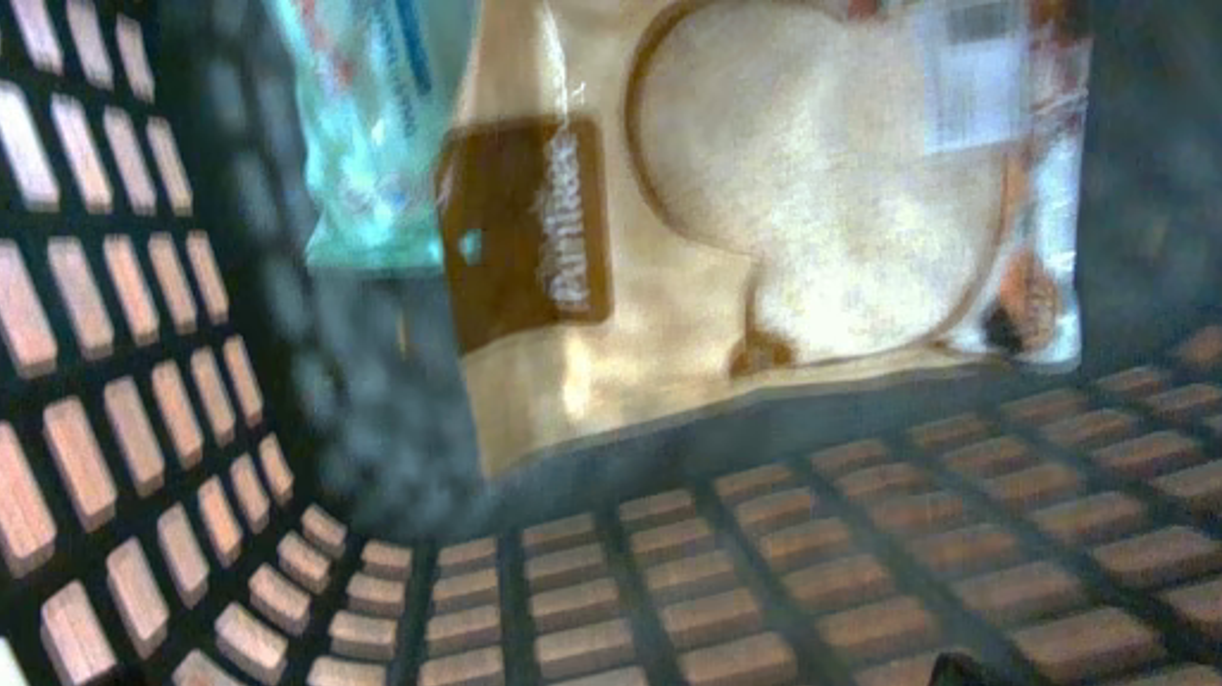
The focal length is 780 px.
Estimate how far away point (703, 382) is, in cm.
27.2
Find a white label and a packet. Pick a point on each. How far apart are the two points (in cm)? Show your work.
White label: at (975, 36), depth ≈ 24.7 cm
Packet: at (758, 179), depth ≈ 25.2 cm
Difference in the image plane ≈ 8.3 cm
Depth difference = 25.2 − 24.7 = 0.5 cm
Straight-line distance = √(difference in the image plane² + depth difference²) = √(8.3² + 0.5²) = 8.3 cm
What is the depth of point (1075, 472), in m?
0.227
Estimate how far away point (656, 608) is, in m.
0.217
